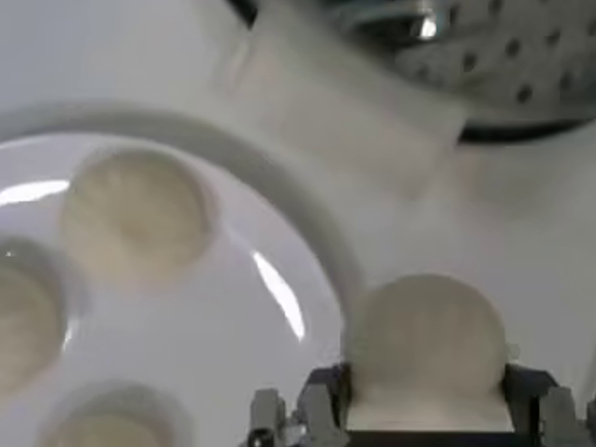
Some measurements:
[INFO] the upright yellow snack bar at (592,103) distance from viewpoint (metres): No upright yellow snack bar in this image.
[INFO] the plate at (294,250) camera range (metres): 0.40
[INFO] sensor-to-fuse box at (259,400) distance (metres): Not in frame.
